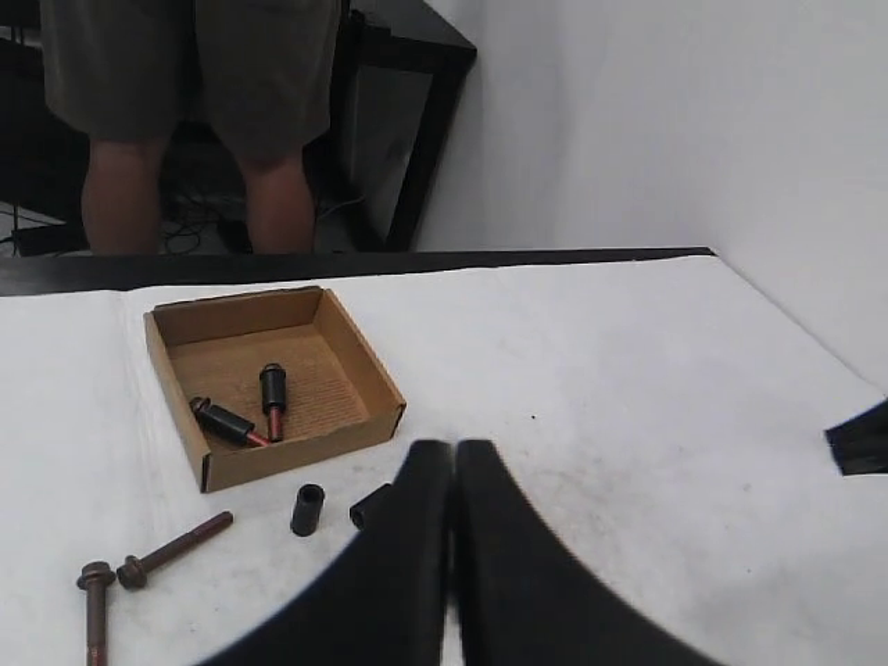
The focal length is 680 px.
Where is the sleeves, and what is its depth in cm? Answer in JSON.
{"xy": [307, 509], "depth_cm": 44.4}
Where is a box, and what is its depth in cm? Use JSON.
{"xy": [361, 365], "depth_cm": 56.8}
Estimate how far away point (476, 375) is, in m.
0.64
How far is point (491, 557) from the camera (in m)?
0.08
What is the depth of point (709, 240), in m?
1.00
